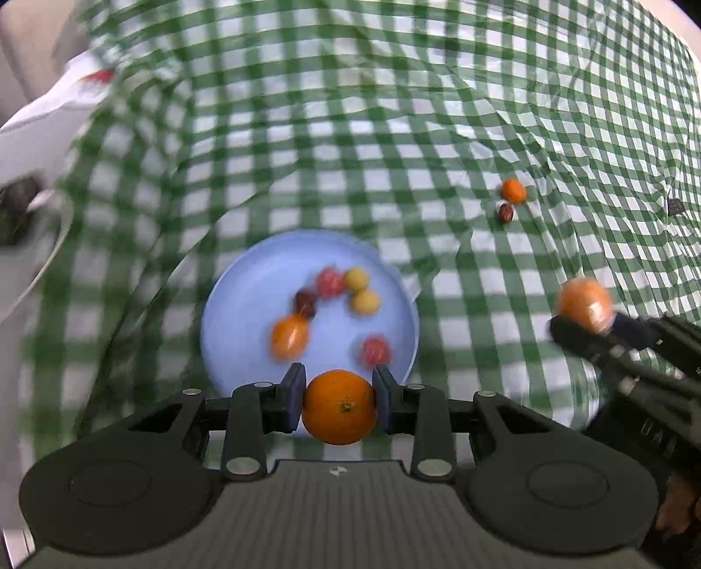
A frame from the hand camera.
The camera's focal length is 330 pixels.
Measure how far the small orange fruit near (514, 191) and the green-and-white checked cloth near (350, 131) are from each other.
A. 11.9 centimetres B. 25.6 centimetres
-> B
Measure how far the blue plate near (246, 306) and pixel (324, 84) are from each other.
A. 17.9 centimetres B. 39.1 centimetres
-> B
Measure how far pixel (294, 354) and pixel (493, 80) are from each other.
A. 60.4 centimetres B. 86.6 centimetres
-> A
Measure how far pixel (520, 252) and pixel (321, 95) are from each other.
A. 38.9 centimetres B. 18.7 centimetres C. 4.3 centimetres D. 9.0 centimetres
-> A
